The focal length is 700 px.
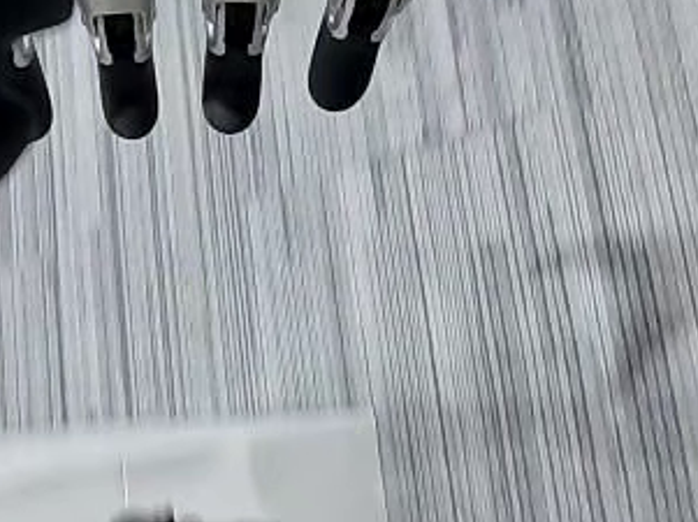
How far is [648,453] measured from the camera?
1.916ft

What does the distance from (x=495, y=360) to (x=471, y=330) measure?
3.1 cm

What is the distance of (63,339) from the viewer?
2.932 ft

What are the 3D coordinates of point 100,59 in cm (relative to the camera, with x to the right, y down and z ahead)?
(-5.7, -4.7, 15.1)

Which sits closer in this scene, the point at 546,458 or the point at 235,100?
the point at 235,100

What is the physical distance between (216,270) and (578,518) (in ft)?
1.339

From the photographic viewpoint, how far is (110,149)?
2.827 ft

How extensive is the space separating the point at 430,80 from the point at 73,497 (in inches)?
19.24

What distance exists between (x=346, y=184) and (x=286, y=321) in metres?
0.154

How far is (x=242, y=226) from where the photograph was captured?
29.82 inches

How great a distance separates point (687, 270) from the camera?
0.577 m

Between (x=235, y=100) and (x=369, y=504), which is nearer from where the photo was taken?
(x=235, y=100)

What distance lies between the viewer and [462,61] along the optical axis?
25.89 inches

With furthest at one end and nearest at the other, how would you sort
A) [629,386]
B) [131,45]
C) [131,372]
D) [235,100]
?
[131,372]
[629,386]
[235,100]
[131,45]

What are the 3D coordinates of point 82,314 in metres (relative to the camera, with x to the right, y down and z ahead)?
(-0.353, 0.074, 0.876)

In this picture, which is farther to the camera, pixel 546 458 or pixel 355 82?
pixel 546 458

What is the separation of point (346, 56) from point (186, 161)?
0.662m

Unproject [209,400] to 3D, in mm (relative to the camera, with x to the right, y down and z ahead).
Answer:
(-156, 158, 769)

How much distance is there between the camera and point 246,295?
29.54 inches

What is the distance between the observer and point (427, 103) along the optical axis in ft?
2.197

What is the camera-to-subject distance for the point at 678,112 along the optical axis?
0.585 m

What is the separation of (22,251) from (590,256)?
0.744 metres

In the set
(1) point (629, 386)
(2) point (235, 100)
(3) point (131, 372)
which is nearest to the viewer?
(2) point (235, 100)
